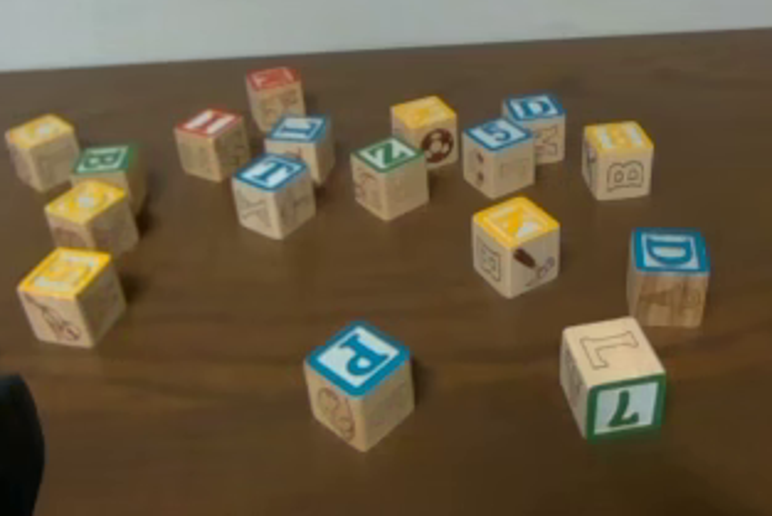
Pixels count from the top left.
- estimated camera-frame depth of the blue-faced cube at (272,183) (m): 0.404
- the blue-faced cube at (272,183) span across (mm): 39
